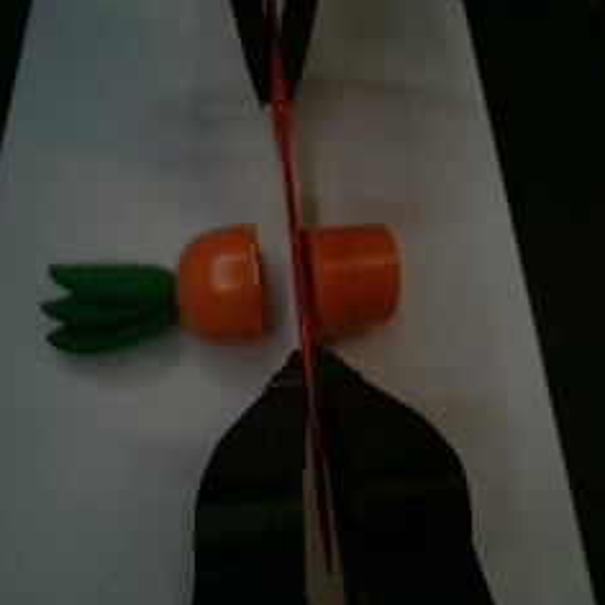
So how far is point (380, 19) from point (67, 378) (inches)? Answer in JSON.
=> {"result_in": 9.4}
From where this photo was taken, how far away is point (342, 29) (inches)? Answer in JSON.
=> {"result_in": 9.9}
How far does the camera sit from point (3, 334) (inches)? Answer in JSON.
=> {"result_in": 6.8}
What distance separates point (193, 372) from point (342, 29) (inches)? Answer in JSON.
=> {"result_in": 7.2}
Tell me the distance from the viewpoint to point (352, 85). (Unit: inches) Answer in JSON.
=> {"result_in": 9.5}
